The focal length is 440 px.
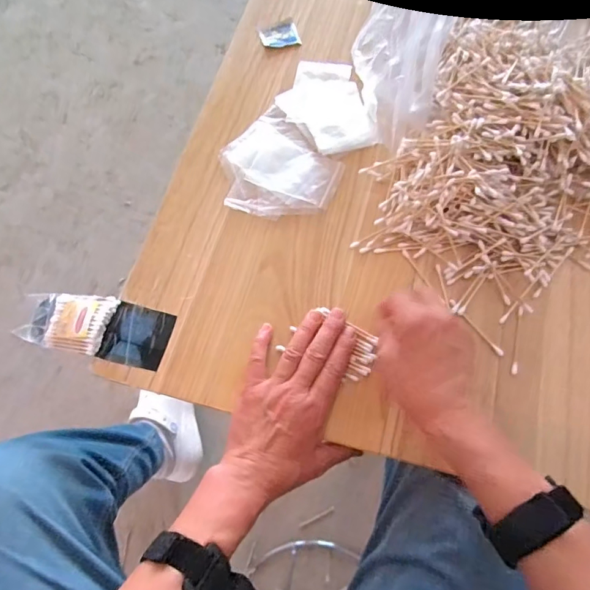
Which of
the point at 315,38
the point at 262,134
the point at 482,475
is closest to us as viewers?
the point at 482,475

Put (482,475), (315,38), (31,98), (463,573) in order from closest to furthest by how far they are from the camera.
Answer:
(482,475)
(463,573)
(315,38)
(31,98)

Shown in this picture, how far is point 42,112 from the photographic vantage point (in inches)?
48.23

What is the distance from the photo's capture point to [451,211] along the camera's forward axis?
0.46 metres

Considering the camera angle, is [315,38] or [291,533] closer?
[315,38]

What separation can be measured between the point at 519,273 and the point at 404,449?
0.21 m

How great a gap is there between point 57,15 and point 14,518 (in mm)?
1534

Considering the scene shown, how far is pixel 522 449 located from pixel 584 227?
9.39 inches

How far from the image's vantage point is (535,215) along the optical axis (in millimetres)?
447

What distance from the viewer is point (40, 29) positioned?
52.63 inches

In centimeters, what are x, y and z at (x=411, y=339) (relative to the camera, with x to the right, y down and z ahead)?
(9.3, 3.6, 35.1)

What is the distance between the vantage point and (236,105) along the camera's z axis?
553 millimetres

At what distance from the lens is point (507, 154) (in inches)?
18.52

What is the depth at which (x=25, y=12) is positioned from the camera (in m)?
1.37

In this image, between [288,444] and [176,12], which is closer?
[288,444]

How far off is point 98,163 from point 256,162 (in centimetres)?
83.7

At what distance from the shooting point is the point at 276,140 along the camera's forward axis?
526 mm

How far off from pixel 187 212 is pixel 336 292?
194 millimetres

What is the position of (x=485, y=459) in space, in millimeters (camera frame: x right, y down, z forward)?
(130, 113, 301)

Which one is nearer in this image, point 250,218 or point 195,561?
point 195,561

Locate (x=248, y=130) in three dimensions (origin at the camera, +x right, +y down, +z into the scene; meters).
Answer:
(-0.057, -0.201, 0.536)

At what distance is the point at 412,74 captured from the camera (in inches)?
17.76

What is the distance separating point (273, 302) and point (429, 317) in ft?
0.55
